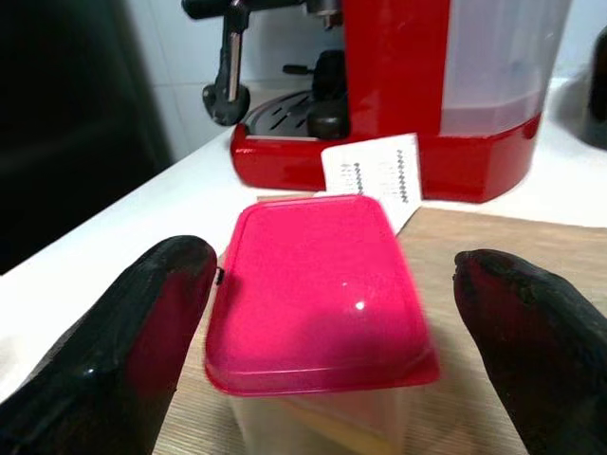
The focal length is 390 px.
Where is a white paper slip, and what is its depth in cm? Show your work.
Position in the image: (373, 173)
Edges: (325, 190), (420, 182)
Apparent size = sqrt((420 - 325)^2 + (190 - 182)^2) = 95 px
True size ≈ 7.3 cm
Distance from the camera = focal length * true size / apparent size = 390 * 7.3 / 95 = 30.0 cm
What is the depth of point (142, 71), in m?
0.56
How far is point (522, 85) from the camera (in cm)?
24.9
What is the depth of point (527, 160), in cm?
29.1
